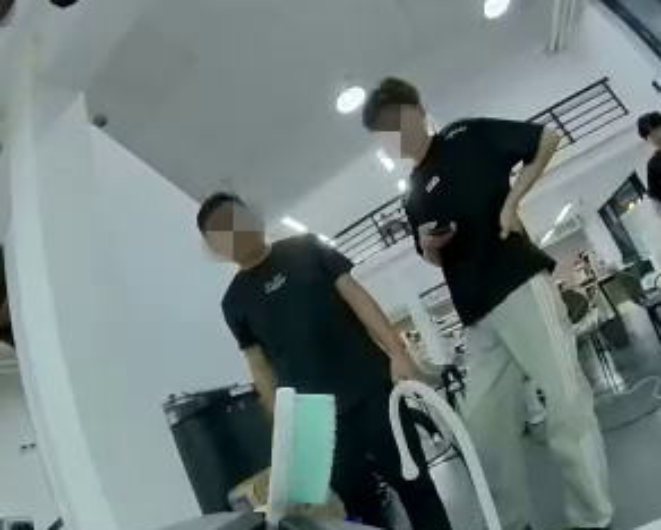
What's the distance from my viewpoint to the surface at x=213, y=229? Give it in centimetres.
113
What's the distance from my viewpoint to the surface at x=14, y=236? Give it in centimetres.
83
depth from camera for the surface at x=5, y=460
Give it in centimetres.
233
Where along the depth axis is the surface at x=218, y=503, counting from the camera? Give it in centimetres.
97
depth check: the surface at x=456, y=250 vs the surface at x=381, y=250, which is farther
surface at x=381, y=250
What is the distance between the surface at x=381, y=250 and the surface at x=456, y=250, measured point to point? Give it in centimetres.
487
Compute the norm of the vector from the surface at x=5, y=460 to the surface at x=218, y=503. Give it in centimetres.
365
What depth would a depth sensor at the camera report for the surface at x=395, y=225? Give it in centimetres.
617
